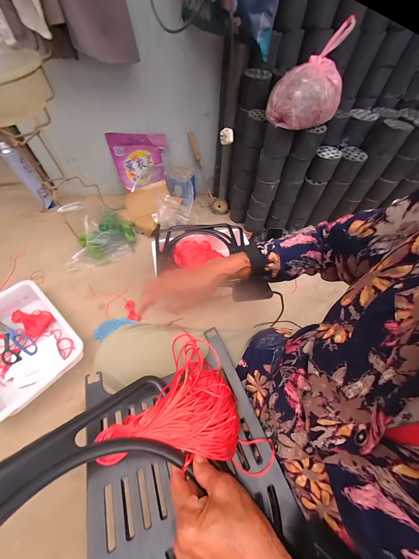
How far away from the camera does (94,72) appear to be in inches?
31.72

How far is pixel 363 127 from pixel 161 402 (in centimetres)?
114.5

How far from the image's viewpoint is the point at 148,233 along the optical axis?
1088 millimetres

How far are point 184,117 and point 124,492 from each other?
4.154 ft

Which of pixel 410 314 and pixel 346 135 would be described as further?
pixel 346 135

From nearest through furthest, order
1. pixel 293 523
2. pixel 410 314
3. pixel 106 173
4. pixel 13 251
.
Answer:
pixel 410 314 < pixel 293 523 < pixel 13 251 < pixel 106 173

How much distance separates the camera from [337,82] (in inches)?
25.28

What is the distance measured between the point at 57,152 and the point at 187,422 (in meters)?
1.325

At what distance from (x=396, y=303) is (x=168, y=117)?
1.188 m

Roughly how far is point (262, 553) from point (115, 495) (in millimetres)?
177

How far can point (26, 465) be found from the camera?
209 mm

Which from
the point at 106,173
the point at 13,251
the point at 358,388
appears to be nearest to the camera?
the point at 358,388

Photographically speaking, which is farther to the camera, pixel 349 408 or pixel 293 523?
pixel 293 523

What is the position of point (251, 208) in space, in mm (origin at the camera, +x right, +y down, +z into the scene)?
(201, -344, 1011)

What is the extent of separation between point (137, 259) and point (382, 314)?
96.2cm

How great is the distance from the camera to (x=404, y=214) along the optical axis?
0.226 m

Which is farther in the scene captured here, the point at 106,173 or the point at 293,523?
the point at 106,173

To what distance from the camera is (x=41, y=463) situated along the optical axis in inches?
8.43

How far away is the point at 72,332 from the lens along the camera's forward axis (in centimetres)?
72.3

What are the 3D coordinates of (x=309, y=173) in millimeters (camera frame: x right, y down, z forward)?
(413, -436, 862)

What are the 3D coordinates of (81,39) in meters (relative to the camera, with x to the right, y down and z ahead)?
(-0.427, -0.800, 0.699)

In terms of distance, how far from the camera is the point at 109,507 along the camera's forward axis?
24.4 centimetres

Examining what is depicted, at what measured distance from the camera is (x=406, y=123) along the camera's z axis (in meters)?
0.784
